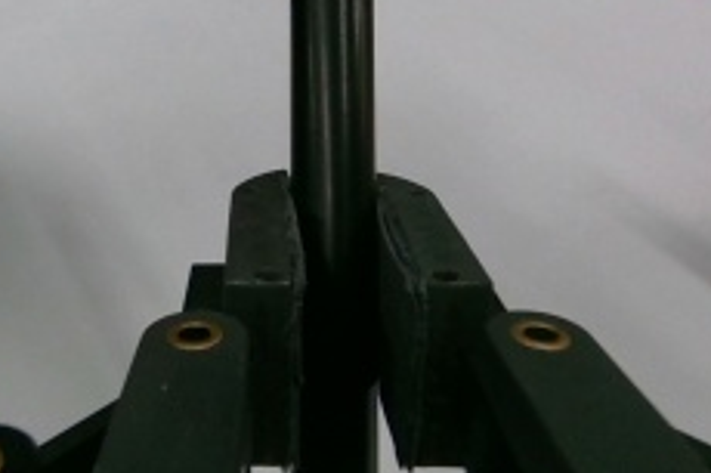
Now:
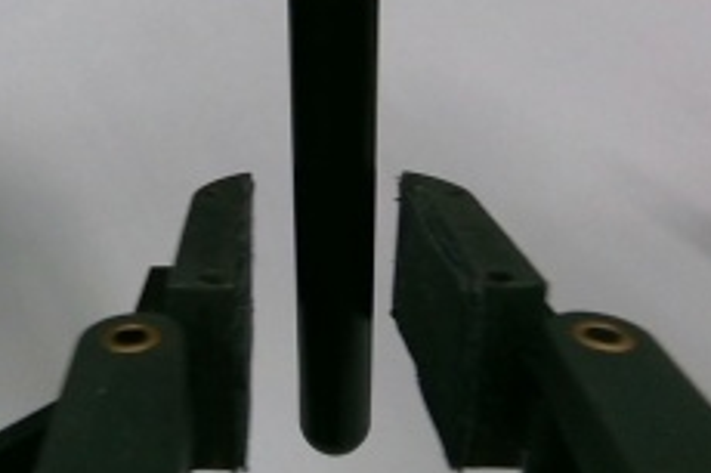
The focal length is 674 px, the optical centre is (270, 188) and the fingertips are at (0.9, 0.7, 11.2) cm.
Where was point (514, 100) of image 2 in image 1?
[501, 109]
